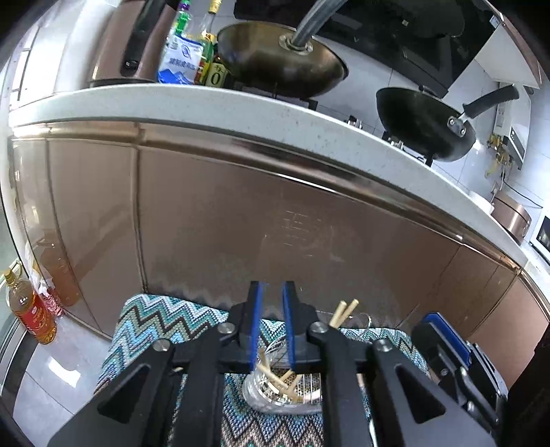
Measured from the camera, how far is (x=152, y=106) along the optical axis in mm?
188

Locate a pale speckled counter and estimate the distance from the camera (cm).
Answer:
(206, 107), 19.3 cm

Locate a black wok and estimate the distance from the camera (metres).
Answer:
(423, 124), 0.353 metres

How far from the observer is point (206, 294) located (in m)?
0.347

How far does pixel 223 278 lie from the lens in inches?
12.76

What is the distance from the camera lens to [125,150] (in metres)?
0.219

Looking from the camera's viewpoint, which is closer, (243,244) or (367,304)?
(243,244)

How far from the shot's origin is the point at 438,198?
0.234m

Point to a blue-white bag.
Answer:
(180,57)

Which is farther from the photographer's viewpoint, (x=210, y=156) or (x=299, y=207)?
(x=299, y=207)

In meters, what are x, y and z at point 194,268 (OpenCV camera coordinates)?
(-0.124, 0.059, 0.316)

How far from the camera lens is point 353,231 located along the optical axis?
27.5 cm

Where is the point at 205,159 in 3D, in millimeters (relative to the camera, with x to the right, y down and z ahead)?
(-78, -85, 229)

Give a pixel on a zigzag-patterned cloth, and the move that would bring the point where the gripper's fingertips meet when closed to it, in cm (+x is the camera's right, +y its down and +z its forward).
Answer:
[151, 320], offset (-20.0, 11.3, 15.6)

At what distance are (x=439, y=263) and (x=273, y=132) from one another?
1.227 ft

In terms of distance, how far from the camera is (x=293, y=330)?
0.266ft

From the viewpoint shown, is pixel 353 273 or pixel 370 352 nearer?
pixel 370 352

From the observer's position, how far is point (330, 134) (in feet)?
0.676

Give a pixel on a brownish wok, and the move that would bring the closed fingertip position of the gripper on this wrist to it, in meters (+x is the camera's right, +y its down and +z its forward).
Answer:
(282,62), offset (0.020, -0.364, 0.184)

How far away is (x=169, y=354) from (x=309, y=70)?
476 mm

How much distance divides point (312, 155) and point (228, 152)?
96 millimetres

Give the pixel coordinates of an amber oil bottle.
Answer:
[33, 313]

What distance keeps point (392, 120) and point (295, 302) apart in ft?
1.785
